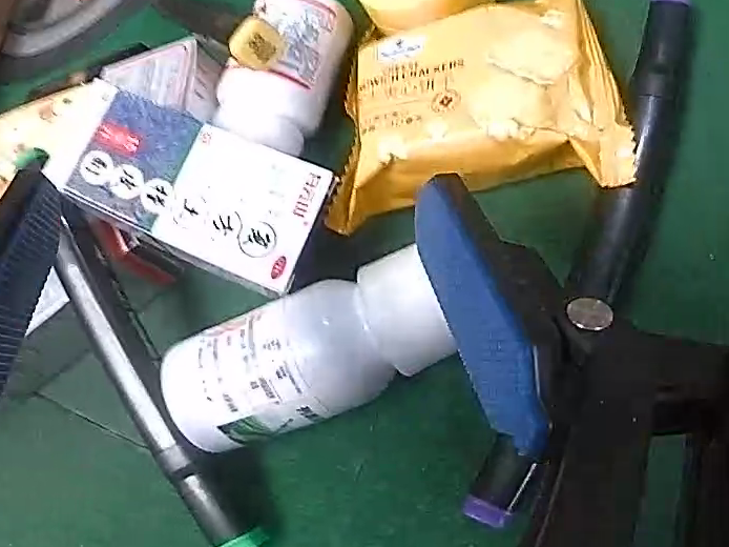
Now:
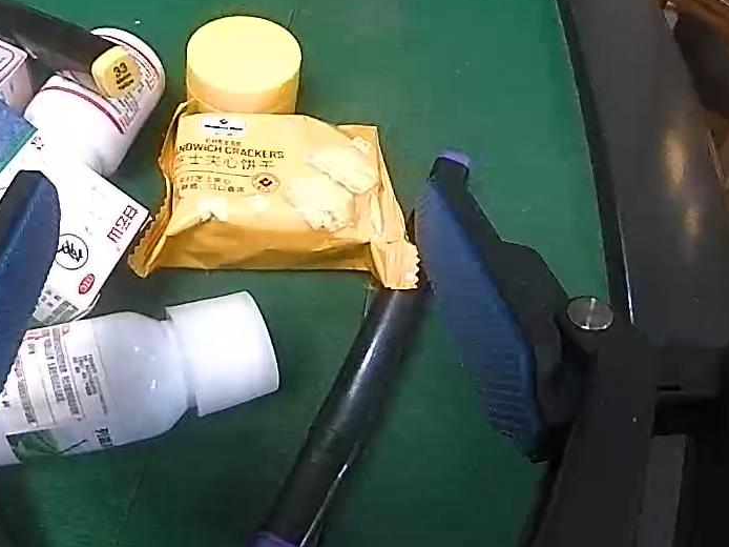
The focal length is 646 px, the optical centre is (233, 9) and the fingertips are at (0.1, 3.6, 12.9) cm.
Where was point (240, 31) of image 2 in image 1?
out of view
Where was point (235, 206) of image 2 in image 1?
[414, 140]
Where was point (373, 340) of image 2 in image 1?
[598, 249]
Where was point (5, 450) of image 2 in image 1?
[222, 438]
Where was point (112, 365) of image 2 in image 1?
[303, 344]
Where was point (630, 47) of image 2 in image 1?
out of view
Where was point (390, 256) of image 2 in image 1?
[603, 147]
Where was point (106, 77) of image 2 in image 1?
[244, 52]
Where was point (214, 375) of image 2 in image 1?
[400, 336]
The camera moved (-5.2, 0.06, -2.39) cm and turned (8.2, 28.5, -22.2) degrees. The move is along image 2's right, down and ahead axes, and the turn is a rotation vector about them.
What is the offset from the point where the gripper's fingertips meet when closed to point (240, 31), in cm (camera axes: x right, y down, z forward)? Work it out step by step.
Same point in image 1: out of view, so can't triangulate
Estimated depth ≈ 23.0 cm
Right of the camera = (x - centre x) × depth / focal length = (240 - 233) × 23.0 / 646 = 0.2 cm
Down from the camera = (y - centre y) × depth / focal length = (31 - 9) × 23.0 / 646 = 0.8 cm
Offset = (right, down, depth) - fingertips = (0.2, 0.8, 23.0) - (0.1, 3.6, 12.9) = (0.1, -2.8, 10.1) cm
Would the fingertips close on that exact spot? no
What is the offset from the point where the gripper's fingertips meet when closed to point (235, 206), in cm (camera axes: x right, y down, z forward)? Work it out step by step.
Same point in image 1: (414, 140)
Lens distortion: small
Without the rotation = (414, 140) rotated by (-8.2, -28.5, 22.2) degrees = (8, 239)
Disparity in x = 8 - 235 = -227 px
Pixels from centre = 8 - 233 = -225 px
Depth = (focal length × move right - pixels from centre × move ahead) / disparity = (646 × (-5.2) - (-225) × (-2.39)) / (-227) = (-3359.2 - 537.75) / (-227) = -3896.95 / (-227) = 17.2 cm
Right of the camera ≈ 0.1 cm
Down from the camera ≈ 5.4 cm
Offset = (right, down, depth) - fingertips = (0.1, 5.4, 17.2) - (0.1, 3.6, 12.9) = (0.0, 1.8, 4.3) cm
Would the fingertips close on that exact spot? no
